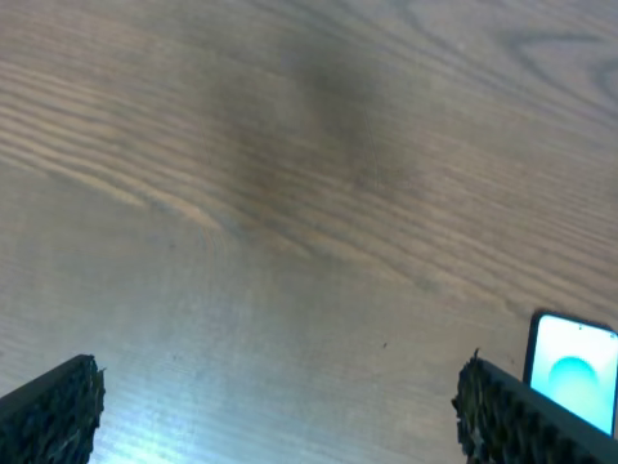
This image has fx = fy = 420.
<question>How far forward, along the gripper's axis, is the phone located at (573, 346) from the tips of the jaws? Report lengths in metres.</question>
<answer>0.193</answer>
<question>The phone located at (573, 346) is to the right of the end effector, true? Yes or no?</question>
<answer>Yes.</answer>
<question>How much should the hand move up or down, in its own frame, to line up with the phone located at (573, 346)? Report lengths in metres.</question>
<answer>0.160 down</answer>
